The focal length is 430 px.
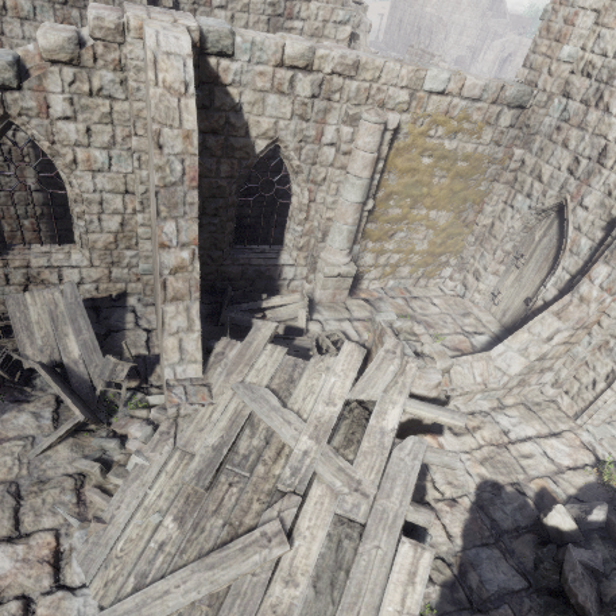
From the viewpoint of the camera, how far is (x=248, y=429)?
7.39m

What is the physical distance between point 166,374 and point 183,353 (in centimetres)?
50

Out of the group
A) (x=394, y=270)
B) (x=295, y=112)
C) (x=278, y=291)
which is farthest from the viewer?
(x=394, y=270)

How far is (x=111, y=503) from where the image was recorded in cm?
661

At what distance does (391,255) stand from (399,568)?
31.8 feet

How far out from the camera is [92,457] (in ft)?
24.2

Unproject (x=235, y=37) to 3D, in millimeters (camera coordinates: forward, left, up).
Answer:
(8910, 1431, 5162)

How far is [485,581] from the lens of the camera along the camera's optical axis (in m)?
7.13

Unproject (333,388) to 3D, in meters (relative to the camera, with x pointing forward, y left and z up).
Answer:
(7.74, -0.45, -1.50)

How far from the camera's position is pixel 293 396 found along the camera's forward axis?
7.75 meters

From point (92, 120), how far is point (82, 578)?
832 cm

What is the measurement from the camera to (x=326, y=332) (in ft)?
35.6

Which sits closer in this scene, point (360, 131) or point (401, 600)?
point (401, 600)

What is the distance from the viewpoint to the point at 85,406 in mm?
8123

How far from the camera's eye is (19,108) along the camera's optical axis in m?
8.34

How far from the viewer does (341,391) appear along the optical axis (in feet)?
25.3

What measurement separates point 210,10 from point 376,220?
271 inches

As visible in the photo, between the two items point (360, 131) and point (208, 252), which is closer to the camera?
point (360, 131)

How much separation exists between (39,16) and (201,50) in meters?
5.09

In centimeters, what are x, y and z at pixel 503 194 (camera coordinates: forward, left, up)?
(1342, -573, 325)

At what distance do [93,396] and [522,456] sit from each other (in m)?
9.45

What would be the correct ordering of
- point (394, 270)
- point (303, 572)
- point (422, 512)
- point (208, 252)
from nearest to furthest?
point (303, 572) → point (422, 512) → point (208, 252) → point (394, 270)

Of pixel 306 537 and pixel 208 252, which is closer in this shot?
pixel 306 537
